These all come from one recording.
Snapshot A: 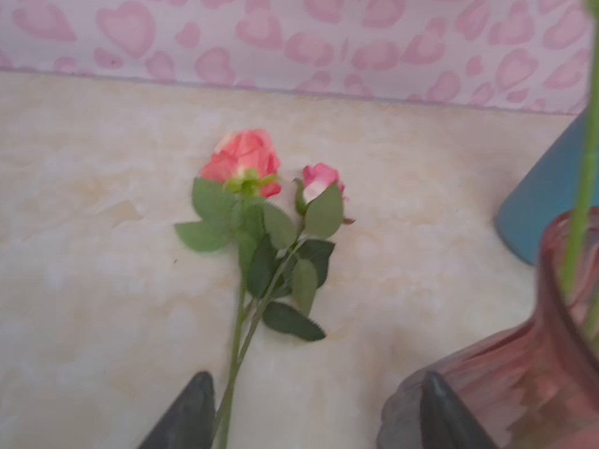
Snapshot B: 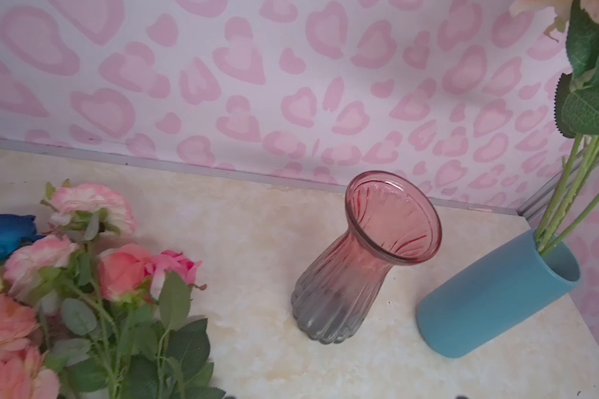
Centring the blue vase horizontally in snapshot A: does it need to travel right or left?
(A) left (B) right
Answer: (A)
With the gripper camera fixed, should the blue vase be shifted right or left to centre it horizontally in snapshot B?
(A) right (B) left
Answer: (B)
